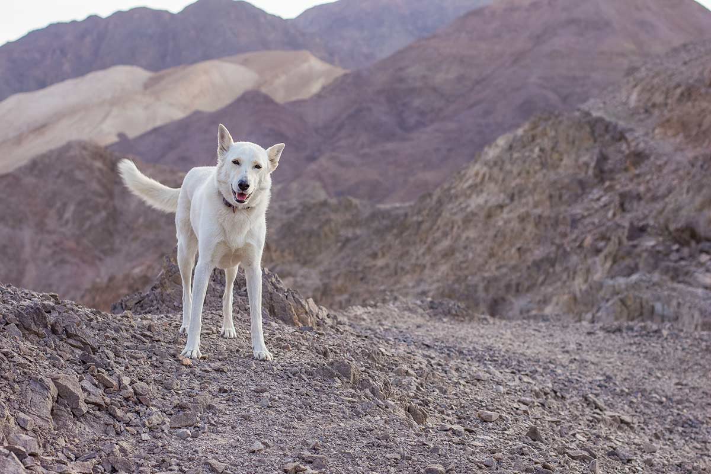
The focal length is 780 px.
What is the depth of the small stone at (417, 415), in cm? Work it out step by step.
Opposite edges: (408, 404), (425, 422)
Physical span ≈ 22.0 cm
Span in the image = √((425 − 408)² + (422 − 404)²) = 25 px
Distance = focal length × physical span / span in the image = 780 × 22.0 / 25 = 686.4 cm
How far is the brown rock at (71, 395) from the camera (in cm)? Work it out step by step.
Opposite edges: (62, 374), (80, 416)
Physical span ≈ 31.9 cm
Span in the image = √((80 − 62)² + (416 − 374)²) = 46 px
Distance = focal length × physical span / span in the image = 780 × 31.9 / 46 = 540.9 cm
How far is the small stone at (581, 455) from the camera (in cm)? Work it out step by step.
Opposite edges: (565, 452), (593, 458)
Physical span ≈ 26.0 cm
Span in the image = √((593 − 565)² + (458 − 452)²) = 29 px
Distance = focal length × physical span / span in the image = 780 × 26.0 / 29 = 699.3 cm
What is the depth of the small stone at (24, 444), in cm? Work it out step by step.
Opposite edges: (7, 436), (40, 451)
Physical span ≈ 21.9 cm
Span in the image = √((40 − 7)² + (451 − 436)²) = 36 px
Distance = focal length × physical span / span in the image = 780 × 21.9 / 36 = 474.5 cm
